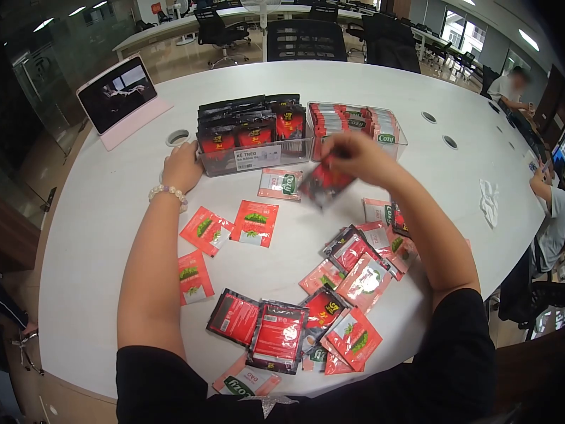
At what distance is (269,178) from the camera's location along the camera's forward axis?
0.395 metres

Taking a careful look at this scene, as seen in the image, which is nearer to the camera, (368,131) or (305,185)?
(305,185)

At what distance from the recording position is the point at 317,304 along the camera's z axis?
28.1 cm

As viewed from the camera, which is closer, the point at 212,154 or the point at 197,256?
the point at 197,256

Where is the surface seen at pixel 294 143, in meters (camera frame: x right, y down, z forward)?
(0.025, -0.134, 0.408)

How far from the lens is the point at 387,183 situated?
0.266m

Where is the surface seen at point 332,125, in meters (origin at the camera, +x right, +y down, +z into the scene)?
(0.097, -0.161, 0.378)

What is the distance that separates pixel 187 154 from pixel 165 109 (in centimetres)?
30.6

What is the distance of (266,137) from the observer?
35.5cm

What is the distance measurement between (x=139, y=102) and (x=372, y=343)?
849 millimetres

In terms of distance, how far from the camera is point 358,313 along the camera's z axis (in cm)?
26.9

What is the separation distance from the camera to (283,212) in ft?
1.195

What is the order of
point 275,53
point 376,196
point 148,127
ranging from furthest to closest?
point 275,53 > point 148,127 > point 376,196

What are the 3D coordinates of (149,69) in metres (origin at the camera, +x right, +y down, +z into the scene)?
(-2.804, -3.157, 3.285)

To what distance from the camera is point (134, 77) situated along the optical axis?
47.4cm

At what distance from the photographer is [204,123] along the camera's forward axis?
1.173 feet

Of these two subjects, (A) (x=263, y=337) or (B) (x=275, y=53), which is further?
(B) (x=275, y=53)

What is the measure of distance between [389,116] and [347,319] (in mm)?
417

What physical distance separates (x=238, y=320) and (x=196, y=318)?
0.062 metres

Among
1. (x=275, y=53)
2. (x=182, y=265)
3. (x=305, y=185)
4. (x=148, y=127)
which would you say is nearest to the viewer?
(x=182, y=265)

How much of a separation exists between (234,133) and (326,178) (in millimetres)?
166

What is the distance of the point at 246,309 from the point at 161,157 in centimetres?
39.8

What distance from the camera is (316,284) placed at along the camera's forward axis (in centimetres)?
29.9
